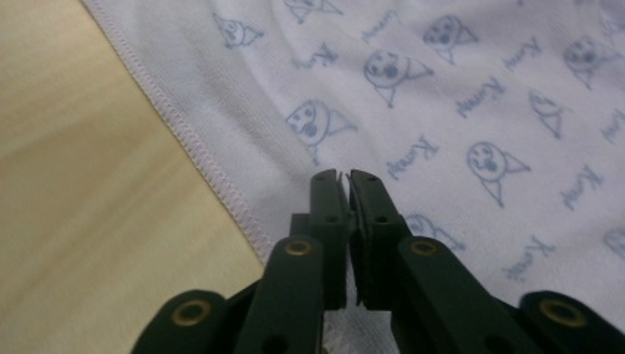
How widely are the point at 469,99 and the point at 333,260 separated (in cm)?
12.8

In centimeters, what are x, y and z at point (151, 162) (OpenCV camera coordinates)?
(-5.7, -0.5, 11.3)

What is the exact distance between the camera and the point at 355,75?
152mm

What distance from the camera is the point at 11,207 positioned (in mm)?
101

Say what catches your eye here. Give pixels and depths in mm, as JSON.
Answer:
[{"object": "cloth", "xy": [459, 89], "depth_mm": 164}]

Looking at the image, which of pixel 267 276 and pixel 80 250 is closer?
pixel 267 276

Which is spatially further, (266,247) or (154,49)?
(154,49)

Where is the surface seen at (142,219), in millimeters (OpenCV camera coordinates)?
(-57, 14, 107)

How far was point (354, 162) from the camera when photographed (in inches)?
4.80

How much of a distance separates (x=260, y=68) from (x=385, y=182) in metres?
0.070

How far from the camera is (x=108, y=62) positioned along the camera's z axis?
0.124 meters

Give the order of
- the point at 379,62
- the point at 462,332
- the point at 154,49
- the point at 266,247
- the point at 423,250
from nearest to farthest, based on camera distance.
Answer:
the point at 462,332 < the point at 423,250 < the point at 266,247 < the point at 154,49 < the point at 379,62

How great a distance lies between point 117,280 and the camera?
0.098 metres

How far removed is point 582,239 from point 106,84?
0.198 meters

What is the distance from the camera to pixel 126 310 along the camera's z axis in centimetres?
9.5

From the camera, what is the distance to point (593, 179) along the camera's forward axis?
0.148 meters

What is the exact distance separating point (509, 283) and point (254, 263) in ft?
0.282

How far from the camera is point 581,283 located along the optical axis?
111 millimetres
